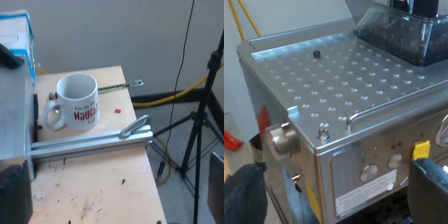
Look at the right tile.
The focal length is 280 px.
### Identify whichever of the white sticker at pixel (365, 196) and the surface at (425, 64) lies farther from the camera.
surface at (425, 64)

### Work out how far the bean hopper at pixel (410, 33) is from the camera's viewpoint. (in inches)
12.4

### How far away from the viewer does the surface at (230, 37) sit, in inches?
39.8

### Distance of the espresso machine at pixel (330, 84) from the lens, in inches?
11.5

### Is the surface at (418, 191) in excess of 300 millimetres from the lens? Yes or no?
No.

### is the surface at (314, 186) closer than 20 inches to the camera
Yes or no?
Yes.

